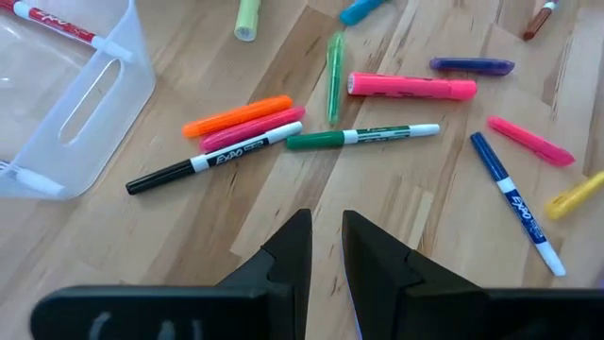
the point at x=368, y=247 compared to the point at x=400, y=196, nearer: point at x=368, y=247
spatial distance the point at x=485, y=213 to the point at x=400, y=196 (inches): 3.1
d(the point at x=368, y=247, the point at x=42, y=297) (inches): 8.9
